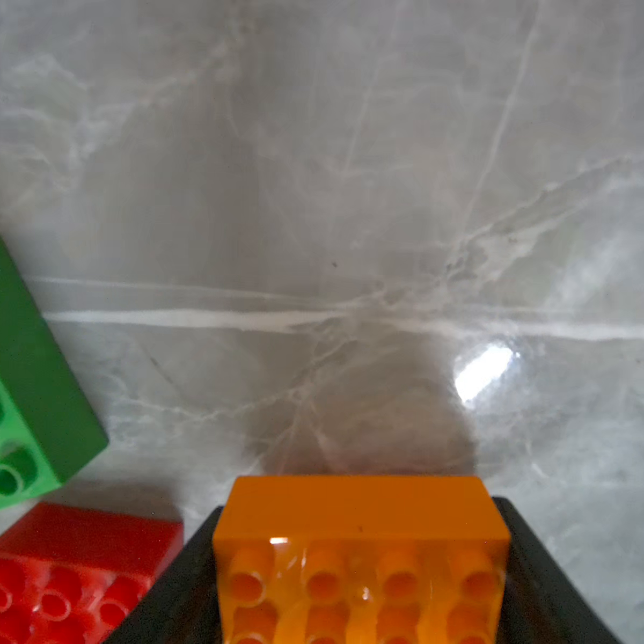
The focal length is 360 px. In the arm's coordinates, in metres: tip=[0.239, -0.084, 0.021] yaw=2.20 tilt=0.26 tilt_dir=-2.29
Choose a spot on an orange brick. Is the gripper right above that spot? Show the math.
Orange brick: at (352, 560)
Where the gripper would land: (343, 526)
Error right in the image ≈ 0.003 m
Error up in the image ≈ 0.007 m (measured parallel to the ground, though from here the point appears below the landing spot)
Image right, in the arm's axes = (cos(yaw), sin(yaw)) = (cos(2.20), sin(2.20)) = (-0.589, 0.808)
Image up, in the arm's axes = (-sin(yaw), cos(yaw)) = (-0.808, -0.589)
Move = error right · image right + error up · image up = 0.003 · (-0.589, 0.808) + 0.007 · (-0.808, -0.589) = (-0.007, -0.002) m
Target = tip + move = (0.239, -0.084) + (-0.007, -0.002) = (0.232, -0.086) m
Length of the move = √((-0.007)² + (-0.002)²) = 0.007 m
Lined up (within 0.02 m)? 0.007 < 0.02, so yes
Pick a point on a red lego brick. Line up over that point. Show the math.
Red lego brick: at (73, 564)
Where the gripper would land: (343, 526)
Error right in the image ≈ -0.075 m
Error up in the image ≈ -0.013 m
Image right, in the arm's axes = (cos(yaw), sin(yaw)) = (cos(2.20), sin(2.20)) = (-0.589, 0.808)
Image up, in the arm's axes = (-sin(yaw), cos(yaw)) = (-0.808, -0.589)
Move = error right · image right + error up · image up = -0.075 · (-0.589, 0.808) + (-0.013) · (-0.808, -0.589) = (0.055, -0.053) m
Target = tip + move = (0.239, -0.084) + (0.055, -0.053) = (0.294, -0.137) m
Length of the move = √(0.055² + (-0.053)²) = 0.076 m
Lined up already (within 0.02 m)? 0.076 ≥ 0.02, so no
